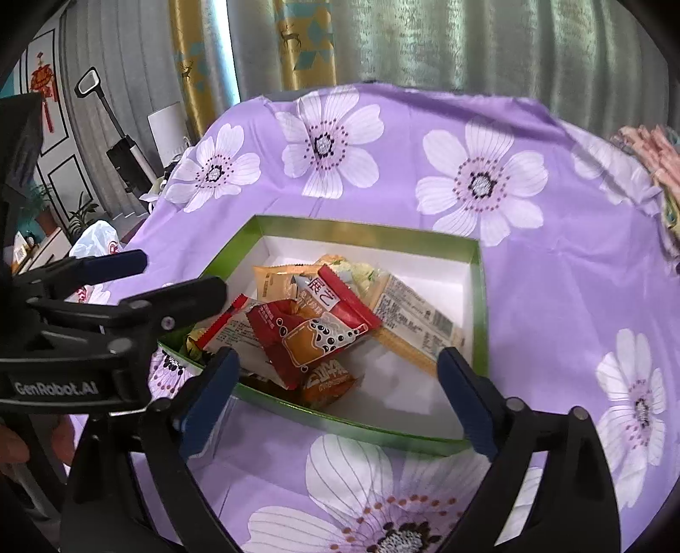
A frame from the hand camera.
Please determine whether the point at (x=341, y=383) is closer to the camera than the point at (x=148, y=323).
No.
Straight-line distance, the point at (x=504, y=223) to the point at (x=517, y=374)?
That's roughly 9.9 in.
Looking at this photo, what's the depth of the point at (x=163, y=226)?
Approximately 17.6 in.
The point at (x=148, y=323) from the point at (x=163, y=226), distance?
Roughly 19.8 in in a straight line.
